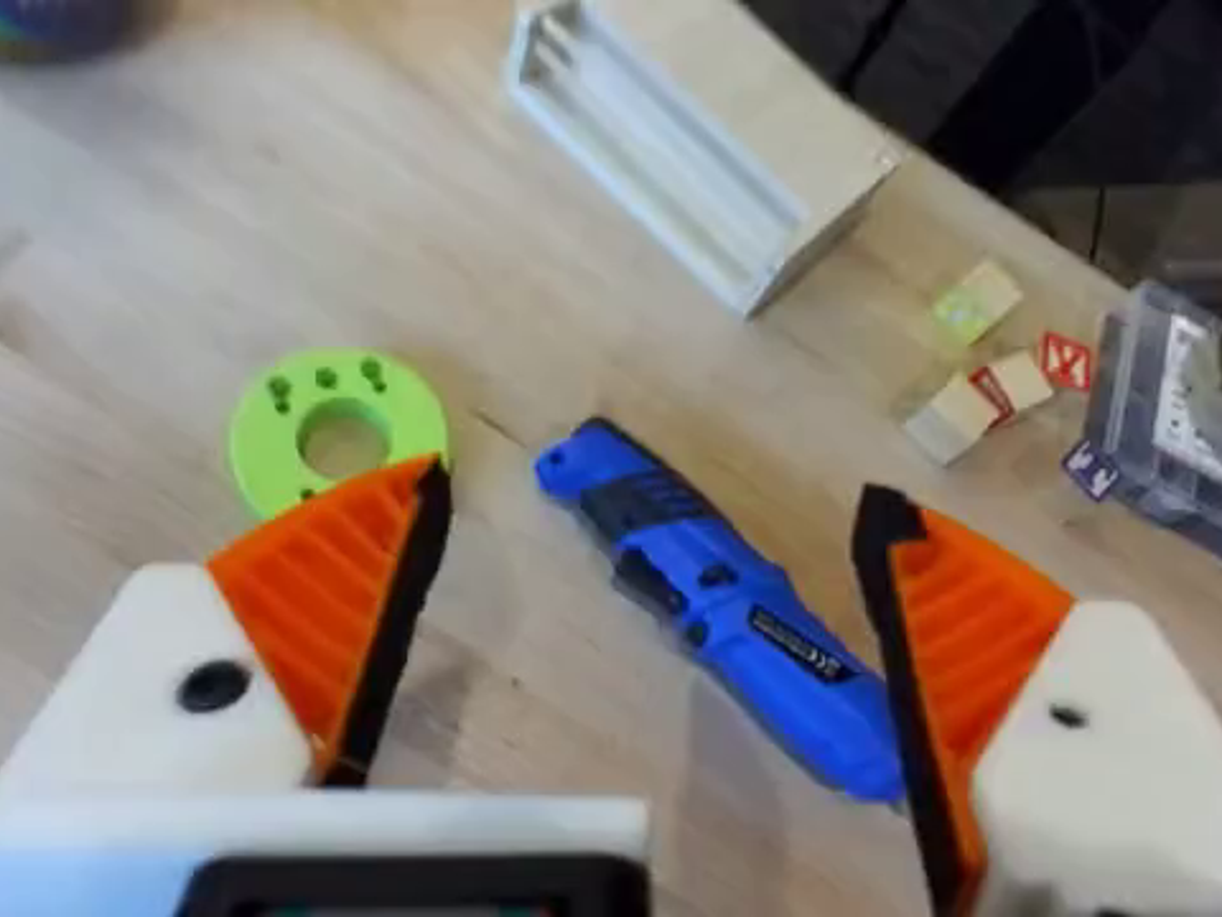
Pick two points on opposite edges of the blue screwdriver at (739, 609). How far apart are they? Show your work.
True span: about 5.4 cm
Opposite edges: (691, 658), (781, 568)
Span in the image = sqrt((781 - 691)^2 + (658 - 568)^2) = 127 px
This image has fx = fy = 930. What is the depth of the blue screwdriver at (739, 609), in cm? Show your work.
Depth = focal length * true span / span in the image = 930 * 5.4 / 127 = 39.5 cm
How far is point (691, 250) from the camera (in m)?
0.490
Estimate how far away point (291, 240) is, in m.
0.436
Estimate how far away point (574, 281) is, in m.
0.471
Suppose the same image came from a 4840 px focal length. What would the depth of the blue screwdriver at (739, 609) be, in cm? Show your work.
Depth = focal length * true span / span in the image = 4840 * 5.4 / 127 = 205.8 cm
